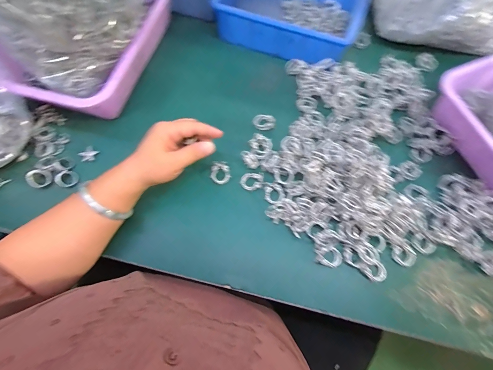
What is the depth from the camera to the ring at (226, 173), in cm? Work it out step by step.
Edges: (220, 161), (220, 184)
Actual size across the view ≈ 3.5 cm
Size in the image = 184 − 161 = 23 px
Focal length ≈ 250 px
Depth = focal length × actual size ÷ size in the image = 250 × 3.5 ÷ 23 = 38.0 cm
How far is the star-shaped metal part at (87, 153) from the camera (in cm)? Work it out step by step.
Edges: (81, 161), (97, 150)
Actual size across the view ≈ 2.9 cm
Size in the image = √((97 − 81)² + (161 − 150)²) = 19 px
Depth = focal length × actual size ÷ size in the image = 250 × 2.9 ÷ 19 = 38.2 cm
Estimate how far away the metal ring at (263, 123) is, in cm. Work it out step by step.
Edges: (252, 122), (275, 122)
Actual size across the view ≈ 3.9 cm
Size in the image = 275 − 252 = 23 px
Depth = focal length × actual size ÷ size in the image = 250 × 3.9 ÷ 23 = 42.4 cm
